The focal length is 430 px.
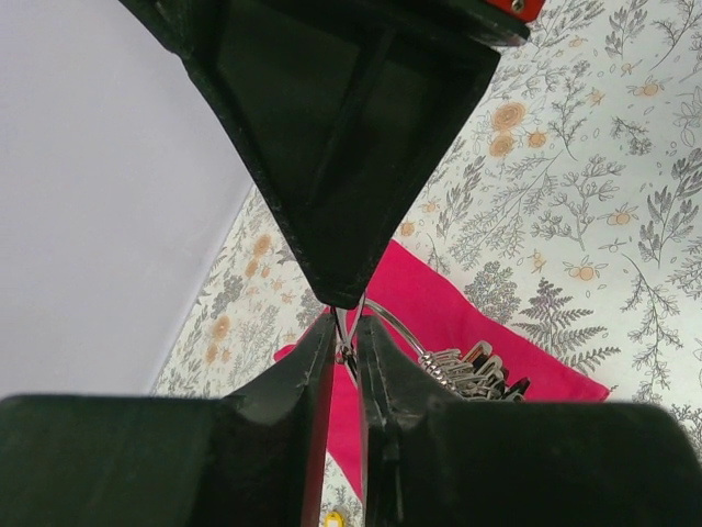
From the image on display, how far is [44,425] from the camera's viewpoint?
0.105 ft

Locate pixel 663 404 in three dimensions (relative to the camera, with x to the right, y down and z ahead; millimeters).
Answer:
(225, 98, 306)

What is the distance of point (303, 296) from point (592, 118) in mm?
399

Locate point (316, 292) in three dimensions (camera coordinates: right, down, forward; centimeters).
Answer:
(-1.1, 0.7, 12.4)

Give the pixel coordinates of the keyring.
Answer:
(397, 326)

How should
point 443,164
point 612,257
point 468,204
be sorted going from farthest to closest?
point 443,164
point 468,204
point 612,257

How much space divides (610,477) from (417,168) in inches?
3.42

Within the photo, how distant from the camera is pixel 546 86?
1.571 ft

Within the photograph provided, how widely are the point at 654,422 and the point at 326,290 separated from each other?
97 millimetres

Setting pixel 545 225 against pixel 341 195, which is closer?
pixel 341 195

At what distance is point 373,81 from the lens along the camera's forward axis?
0.095 metres

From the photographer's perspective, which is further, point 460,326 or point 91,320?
point 91,320

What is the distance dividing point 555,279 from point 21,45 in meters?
0.701

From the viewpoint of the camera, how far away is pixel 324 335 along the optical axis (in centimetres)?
11.7

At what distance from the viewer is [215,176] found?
771 millimetres

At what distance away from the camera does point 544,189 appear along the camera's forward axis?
16.92 inches

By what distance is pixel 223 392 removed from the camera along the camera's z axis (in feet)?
2.001

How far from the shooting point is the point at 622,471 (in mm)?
30
